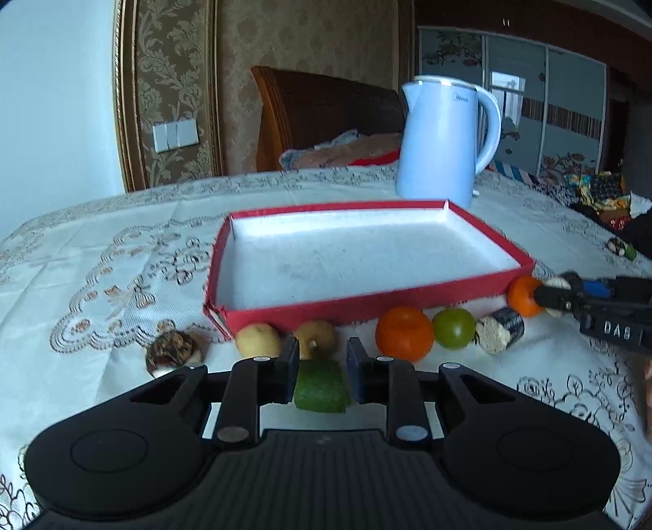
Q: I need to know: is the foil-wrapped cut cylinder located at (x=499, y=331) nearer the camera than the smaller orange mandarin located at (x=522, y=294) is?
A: Yes
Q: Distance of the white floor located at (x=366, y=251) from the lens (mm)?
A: 352mm
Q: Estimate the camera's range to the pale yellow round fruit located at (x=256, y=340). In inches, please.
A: 8.0in
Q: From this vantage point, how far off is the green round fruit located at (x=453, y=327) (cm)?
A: 21.0cm
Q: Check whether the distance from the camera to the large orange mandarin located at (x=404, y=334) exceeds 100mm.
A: Yes
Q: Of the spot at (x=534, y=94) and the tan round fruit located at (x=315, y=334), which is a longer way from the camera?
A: The spot at (x=534, y=94)
